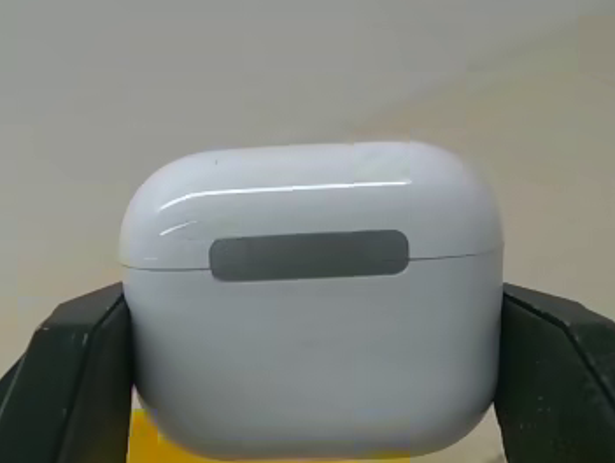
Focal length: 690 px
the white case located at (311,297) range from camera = 3.4in
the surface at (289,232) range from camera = 3.3in
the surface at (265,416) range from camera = 3.5in
